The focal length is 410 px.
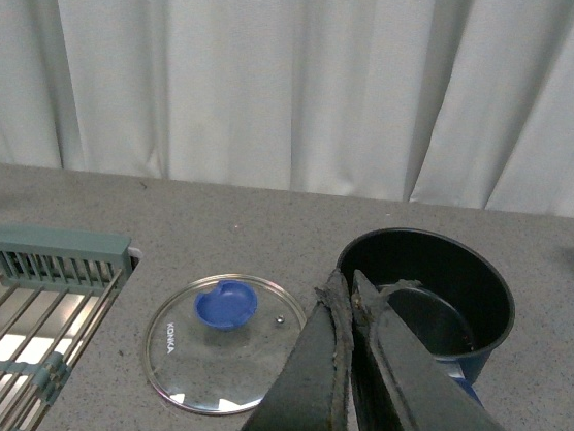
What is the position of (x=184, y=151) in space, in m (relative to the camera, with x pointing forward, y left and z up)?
(0.674, 0.166, 0.104)

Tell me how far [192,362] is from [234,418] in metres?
0.07

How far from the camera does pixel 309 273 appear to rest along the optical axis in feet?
1.74

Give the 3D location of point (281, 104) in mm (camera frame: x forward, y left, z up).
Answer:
(603, 8, 162)

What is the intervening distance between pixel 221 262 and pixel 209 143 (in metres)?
0.21

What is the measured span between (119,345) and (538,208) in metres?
0.65

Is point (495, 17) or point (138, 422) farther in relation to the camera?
point (495, 17)

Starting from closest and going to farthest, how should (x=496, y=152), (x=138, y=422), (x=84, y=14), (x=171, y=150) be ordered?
(x=138, y=422)
(x=84, y=14)
(x=496, y=152)
(x=171, y=150)

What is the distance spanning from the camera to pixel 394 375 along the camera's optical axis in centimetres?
6.6

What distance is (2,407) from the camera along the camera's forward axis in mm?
424

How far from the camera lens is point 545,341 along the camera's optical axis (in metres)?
0.46

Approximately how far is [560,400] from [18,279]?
67.8 centimetres

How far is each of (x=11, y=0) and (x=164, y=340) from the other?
0.51 meters

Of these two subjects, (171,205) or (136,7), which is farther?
(171,205)

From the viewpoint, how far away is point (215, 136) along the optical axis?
0.65 m

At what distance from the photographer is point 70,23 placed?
55.7 centimetres

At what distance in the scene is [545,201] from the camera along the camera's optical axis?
2.139ft

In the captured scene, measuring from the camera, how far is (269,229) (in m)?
0.60

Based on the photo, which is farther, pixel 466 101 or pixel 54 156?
pixel 54 156

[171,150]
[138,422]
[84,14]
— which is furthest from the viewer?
[171,150]

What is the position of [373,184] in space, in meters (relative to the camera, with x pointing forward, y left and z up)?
(0.667, -0.141, 0.051)

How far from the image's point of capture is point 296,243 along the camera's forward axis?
0.58 metres

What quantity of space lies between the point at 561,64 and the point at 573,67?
18mm
